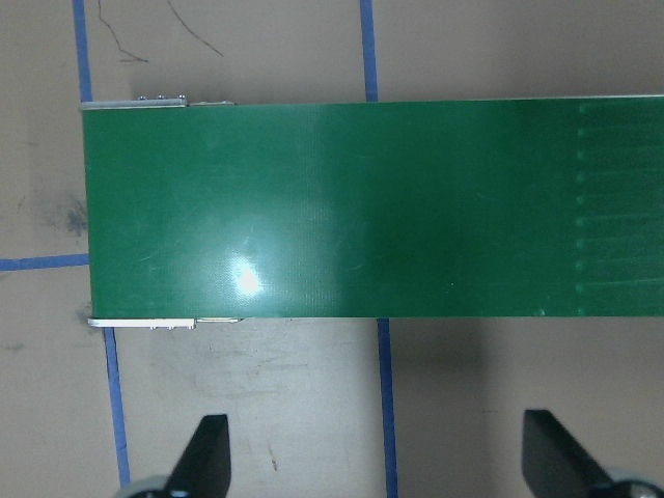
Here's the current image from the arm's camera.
viewer distance to the surface at <40, 311> = 42.7 cm
the surface at <633, 174>/the surface at <479, 93> closer to camera = the surface at <633, 174>
shallower of the surface at <411, 281> and the surface at <4, 299> = the surface at <411, 281>
more distant of the surface at <383, 76> / the surface at <271, 161> = the surface at <383, 76>
distance the surface at <4, 299> to the surface at <411, 281> = 36.2 cm
